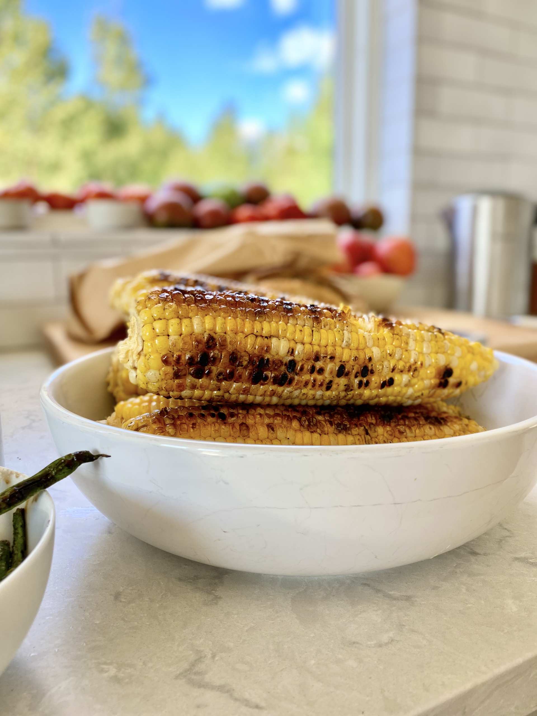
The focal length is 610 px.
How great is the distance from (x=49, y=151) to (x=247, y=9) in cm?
66

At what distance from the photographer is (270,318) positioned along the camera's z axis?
33cm

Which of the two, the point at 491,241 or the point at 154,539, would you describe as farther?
the point at 491,241

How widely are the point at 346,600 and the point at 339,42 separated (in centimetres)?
187

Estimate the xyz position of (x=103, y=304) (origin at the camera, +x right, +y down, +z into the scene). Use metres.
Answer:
(-0.25, -0.08, 0.92)

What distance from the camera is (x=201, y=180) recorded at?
5.74 feet

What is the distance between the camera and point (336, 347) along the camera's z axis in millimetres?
342

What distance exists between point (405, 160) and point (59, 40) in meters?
0.97

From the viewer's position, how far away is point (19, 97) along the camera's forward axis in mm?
1444

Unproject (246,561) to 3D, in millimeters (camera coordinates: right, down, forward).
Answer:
(-10, 95, 284)

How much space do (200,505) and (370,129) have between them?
1.78m

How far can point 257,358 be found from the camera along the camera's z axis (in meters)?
0.32

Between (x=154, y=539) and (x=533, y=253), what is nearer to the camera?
(x=154, y=539)

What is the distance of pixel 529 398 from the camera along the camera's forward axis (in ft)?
1.27

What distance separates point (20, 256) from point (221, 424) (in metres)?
1.01

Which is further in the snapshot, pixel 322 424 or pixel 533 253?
pixel 533 253

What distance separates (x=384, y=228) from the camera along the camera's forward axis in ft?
6.21

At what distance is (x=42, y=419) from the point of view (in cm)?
52

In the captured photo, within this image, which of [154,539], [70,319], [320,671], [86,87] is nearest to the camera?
[320,671]

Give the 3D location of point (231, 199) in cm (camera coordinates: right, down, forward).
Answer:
(-9, -38, 146)

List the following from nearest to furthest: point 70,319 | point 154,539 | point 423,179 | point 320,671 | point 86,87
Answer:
point 320,671
point 154,539
point 70,319
point 86,87
point 423,179

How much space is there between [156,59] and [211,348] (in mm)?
1490

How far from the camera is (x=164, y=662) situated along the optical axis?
0.25 metres
